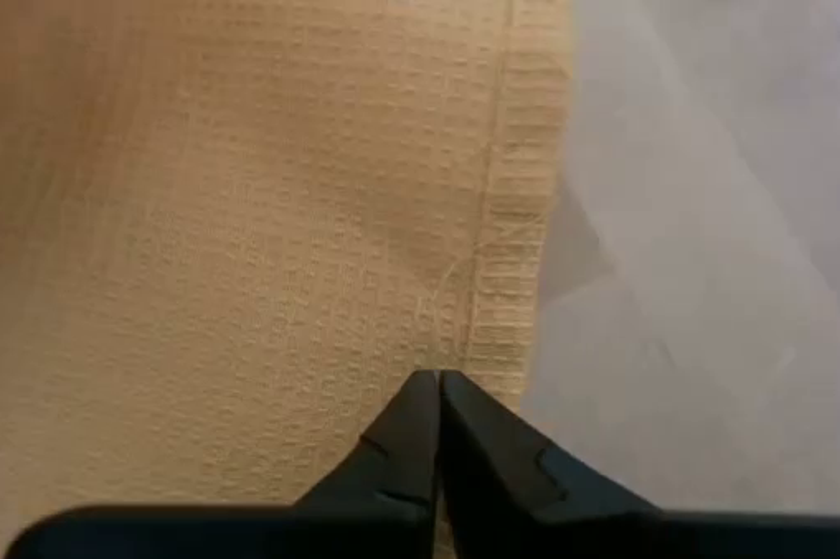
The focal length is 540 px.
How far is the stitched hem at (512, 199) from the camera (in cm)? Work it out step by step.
Physical size ≈ 1.5 cm
Opposite edges: (484, 196), (550, 205)
Apparent size = sqrt((550 - 484)^2 + (205 - 196)^2) = 67 px
Distance from the camera = focal length * physical size / apparent size = 540 * 1.5 / 67 = 12.1 cm
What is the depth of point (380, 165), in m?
0.12
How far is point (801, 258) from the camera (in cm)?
12.4
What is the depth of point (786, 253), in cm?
12.4
